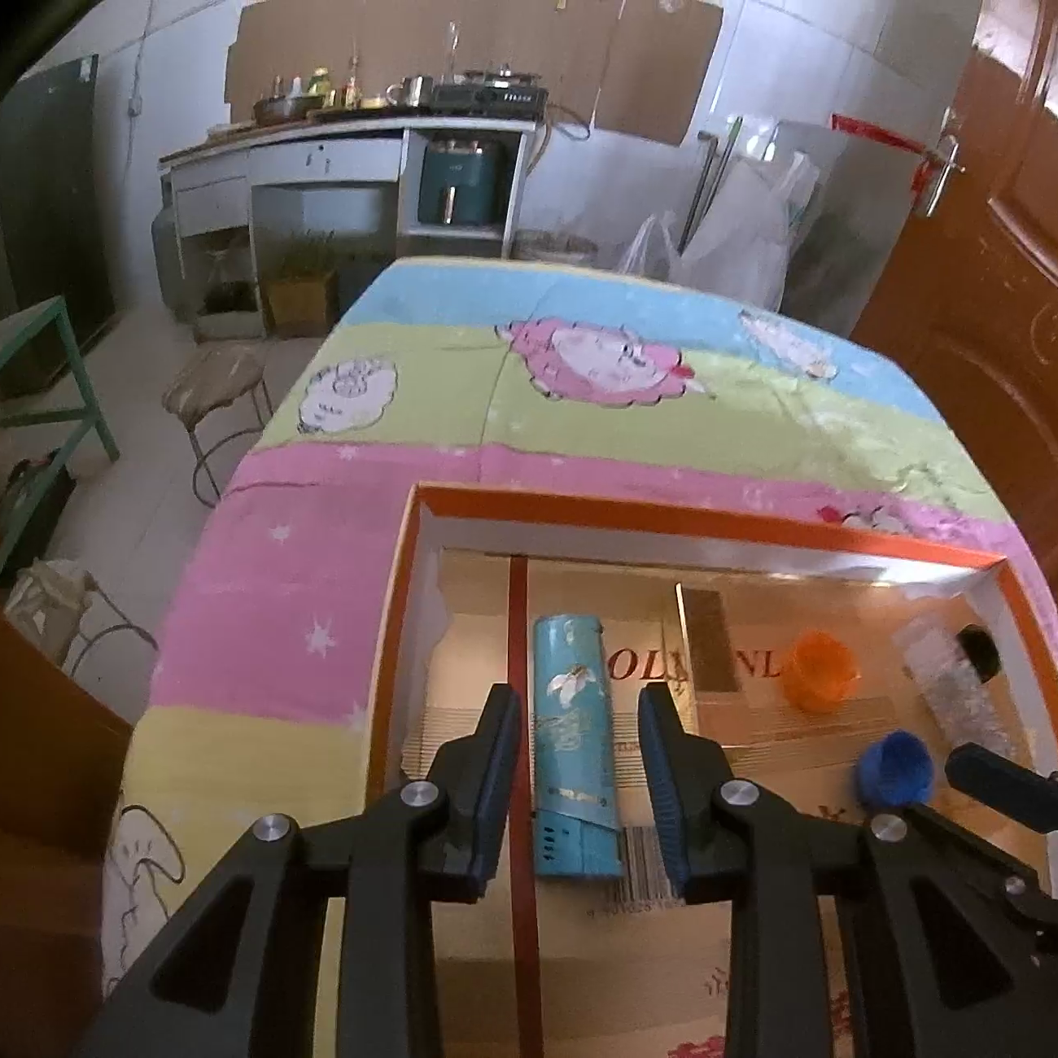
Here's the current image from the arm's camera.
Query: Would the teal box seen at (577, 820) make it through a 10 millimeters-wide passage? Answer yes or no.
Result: No
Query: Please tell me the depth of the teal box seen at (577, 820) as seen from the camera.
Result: About 115 millimeters
